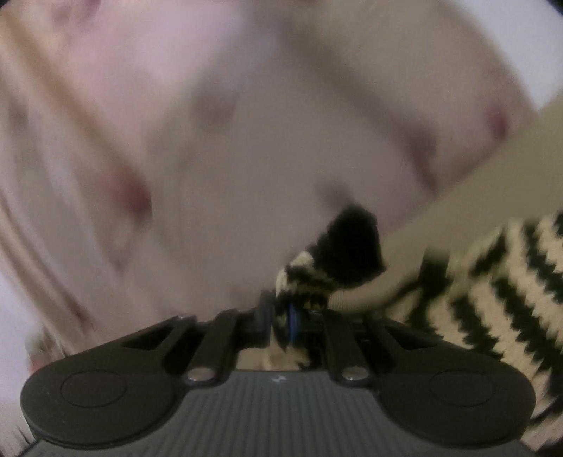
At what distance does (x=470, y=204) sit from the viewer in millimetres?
282

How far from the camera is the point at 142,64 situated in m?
0.305

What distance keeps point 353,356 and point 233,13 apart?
0.380m

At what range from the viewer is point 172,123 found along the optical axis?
355mm

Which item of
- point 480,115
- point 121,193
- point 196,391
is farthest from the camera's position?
point 121,193

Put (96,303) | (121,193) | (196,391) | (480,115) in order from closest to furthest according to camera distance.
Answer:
(196,391)
(480,115)
(121,193)
(96,303)

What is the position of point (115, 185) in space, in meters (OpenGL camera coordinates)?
(-0.296, 0.084, -0.410)

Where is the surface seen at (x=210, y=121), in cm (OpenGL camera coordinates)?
(-9.5, 16.1, -34.8)

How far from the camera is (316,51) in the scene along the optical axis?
0.873 feet

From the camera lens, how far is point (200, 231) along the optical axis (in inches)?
17.65

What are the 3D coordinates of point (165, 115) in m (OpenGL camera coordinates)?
(-0.169, 0.179, -0.349)

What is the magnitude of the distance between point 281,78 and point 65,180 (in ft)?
1.606

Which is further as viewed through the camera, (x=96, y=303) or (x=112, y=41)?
(x=96, y=303)

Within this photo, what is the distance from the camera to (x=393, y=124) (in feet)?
0.986

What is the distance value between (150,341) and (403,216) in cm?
40.0

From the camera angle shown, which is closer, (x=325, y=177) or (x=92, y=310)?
(x=325, y=177)

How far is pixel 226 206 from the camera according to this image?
418 millimetres

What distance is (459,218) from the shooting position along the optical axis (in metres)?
0.288

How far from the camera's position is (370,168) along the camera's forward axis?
0.351m

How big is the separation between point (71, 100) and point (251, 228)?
1.453 feet

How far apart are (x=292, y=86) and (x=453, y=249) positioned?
29.6 cm

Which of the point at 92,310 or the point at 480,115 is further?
the point at 92,310

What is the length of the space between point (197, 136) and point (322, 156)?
0.620ft
